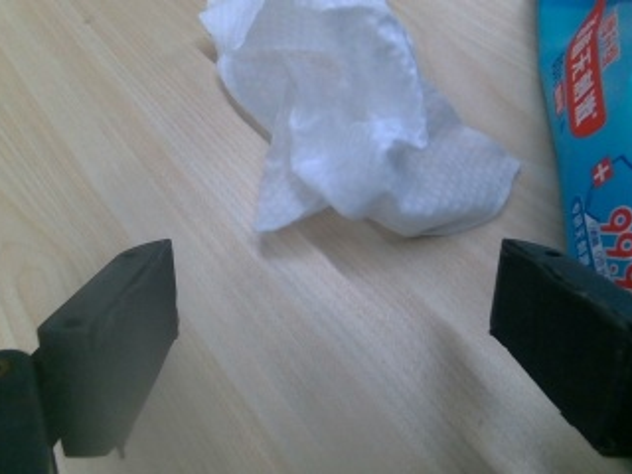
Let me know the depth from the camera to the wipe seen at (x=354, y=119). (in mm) 132 mm.
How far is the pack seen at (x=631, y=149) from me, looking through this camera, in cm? 10.7 cm.
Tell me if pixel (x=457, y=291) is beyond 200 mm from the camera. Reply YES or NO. NO.
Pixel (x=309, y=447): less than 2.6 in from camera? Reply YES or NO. NO.
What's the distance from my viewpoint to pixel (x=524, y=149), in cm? 15.7 cm.
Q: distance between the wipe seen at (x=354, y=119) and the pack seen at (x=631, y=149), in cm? 7.1 cm.
